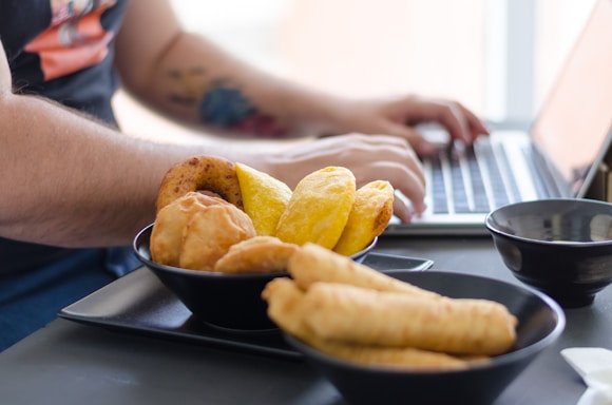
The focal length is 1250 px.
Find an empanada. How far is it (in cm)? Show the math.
Location: (319, 208)
Opposite edges: (290, 242), (349, 170)
Size in pixels = √((349 − 290)² + (242 − 170)²) = 93 px
True size ≈ 6.2 cm
Distance = focal length × true size / size in pixels = 1250 × 6.2 / 93 = 83.3 cm
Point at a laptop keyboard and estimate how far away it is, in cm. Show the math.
Location: (471, 179)
Opposite edges: (431, 182), (513, 177)
Size in pixels = √((513 − 431)² + (182 − 177)²) = 82 px
True size ≈ 8.3 cm
Distance = focal length × true size / size in pixels = 1250 × 8.3 / 82 = 126.5 cm
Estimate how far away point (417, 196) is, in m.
1.09
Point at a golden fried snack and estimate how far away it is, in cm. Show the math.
Location: (408, 321)
Opposite edges: (303, 308), (514, 333)
Size in pixels = √((514 − 303)² + (333 − 308)²) = 212 px
True size ≈ 11.5 cm
Distance = focal length × true size / size in pixels = 1250 × 11.5 / 212 = 67.8 cm
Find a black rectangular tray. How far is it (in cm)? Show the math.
Location: (178, 323)
Opposite edges: (61, 316), (432, 263)
Size in pixels = √((432 − 61)² + (316 − 263)²) = 375 px
True size ≈ 26.3 cm
Distance = focal length × true size / size in pixels = 1250 × 26.3 / 375 = 87.7 cm
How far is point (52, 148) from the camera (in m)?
1.01
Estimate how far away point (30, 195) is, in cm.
99.7
